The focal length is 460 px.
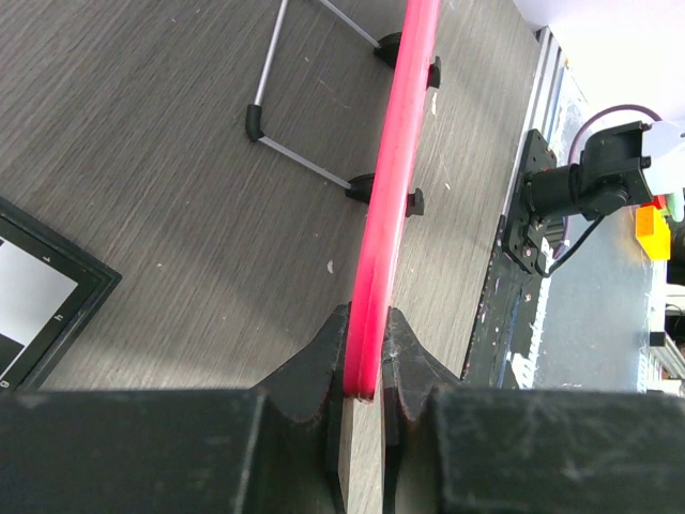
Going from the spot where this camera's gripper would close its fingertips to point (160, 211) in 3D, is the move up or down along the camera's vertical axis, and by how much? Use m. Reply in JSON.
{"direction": "up", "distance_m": 0.047}

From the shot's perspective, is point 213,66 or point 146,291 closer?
point 146,291

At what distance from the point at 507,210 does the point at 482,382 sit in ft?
0.70

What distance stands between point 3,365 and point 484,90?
0.54 metres

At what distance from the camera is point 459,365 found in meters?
0.46

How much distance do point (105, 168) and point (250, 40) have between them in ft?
0.49

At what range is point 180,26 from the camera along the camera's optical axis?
314 millimetres

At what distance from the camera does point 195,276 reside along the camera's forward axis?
300 mm

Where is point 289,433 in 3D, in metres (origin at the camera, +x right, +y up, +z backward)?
(-0.005, -0.018, -0.047)

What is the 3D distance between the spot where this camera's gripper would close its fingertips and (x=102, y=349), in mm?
181

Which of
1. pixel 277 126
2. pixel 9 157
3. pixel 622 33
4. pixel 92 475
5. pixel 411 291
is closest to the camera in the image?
pixel 92 475

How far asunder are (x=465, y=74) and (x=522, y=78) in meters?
0.15

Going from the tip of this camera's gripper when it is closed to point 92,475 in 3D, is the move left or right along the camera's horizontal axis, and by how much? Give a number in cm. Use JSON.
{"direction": "left", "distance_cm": 2.4}

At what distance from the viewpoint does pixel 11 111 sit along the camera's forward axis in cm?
24.8

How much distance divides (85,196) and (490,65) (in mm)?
502

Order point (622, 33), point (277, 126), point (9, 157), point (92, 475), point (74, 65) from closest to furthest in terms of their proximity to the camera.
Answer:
1. point (92, 475)
2. point (9, 157)
3. point (74, 65)
4. point (277, 126)
5. point (622, 33)

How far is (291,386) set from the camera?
0.273 feet

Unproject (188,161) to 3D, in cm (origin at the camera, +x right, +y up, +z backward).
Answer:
(-9.9, 6.2, -30.6)

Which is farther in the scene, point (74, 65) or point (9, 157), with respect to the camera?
point (74, 65)

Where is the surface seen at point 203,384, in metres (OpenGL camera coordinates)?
(-0.086, -0.080, -0.294)

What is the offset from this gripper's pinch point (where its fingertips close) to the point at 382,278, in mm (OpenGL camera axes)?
(2, 14, 43)

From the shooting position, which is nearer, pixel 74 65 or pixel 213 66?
pixel 74 65

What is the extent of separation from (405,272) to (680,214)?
0.82m

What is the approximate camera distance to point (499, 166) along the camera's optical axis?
0.56 meters

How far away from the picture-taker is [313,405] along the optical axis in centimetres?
7.2

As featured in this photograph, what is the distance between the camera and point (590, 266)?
2.282 ft

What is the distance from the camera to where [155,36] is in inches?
11.91
